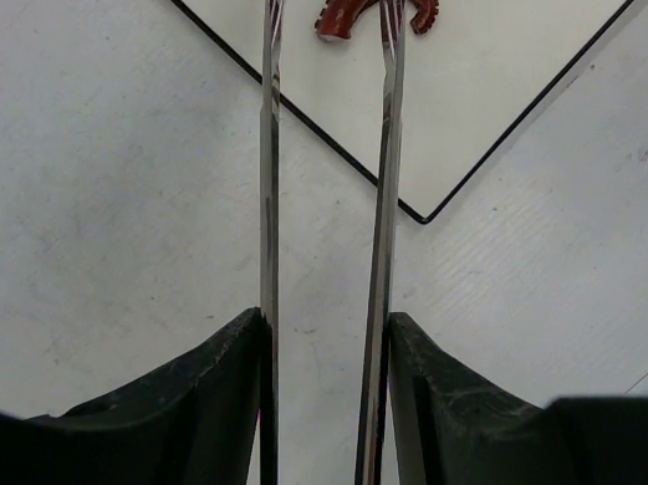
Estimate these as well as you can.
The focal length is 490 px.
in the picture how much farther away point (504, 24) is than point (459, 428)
7.4 inches
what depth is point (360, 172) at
9.9 inches
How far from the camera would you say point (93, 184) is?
10.8 inches
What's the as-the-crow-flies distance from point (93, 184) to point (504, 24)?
9.2 inches
